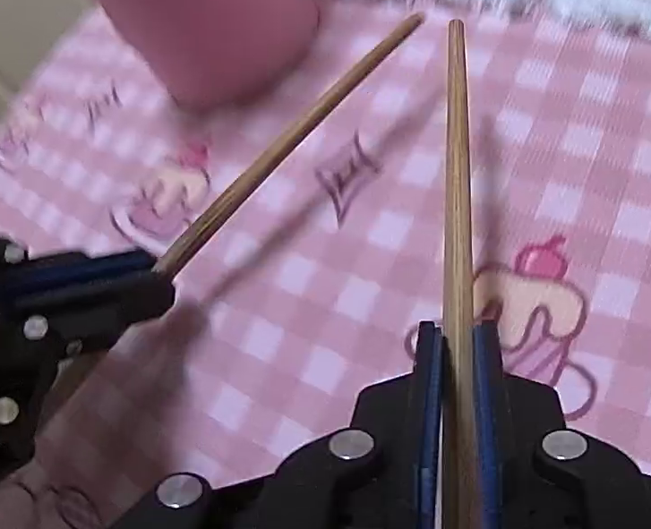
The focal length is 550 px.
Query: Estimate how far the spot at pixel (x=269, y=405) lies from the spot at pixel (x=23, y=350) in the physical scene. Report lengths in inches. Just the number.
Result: 3.0
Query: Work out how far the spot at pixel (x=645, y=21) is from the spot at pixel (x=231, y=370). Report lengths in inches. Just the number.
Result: 7.5
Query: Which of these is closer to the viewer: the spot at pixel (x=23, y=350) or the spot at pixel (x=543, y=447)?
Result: spot at pixel (x=543, y=447)
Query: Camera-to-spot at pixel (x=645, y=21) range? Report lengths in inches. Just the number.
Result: 6.5
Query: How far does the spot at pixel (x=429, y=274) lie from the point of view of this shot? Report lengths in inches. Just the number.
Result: 6.5
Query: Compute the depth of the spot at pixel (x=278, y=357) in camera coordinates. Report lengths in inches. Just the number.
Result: 6.8
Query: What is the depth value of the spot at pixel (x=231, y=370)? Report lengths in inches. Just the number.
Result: 7.0
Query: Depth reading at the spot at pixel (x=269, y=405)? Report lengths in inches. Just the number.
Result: 6.6
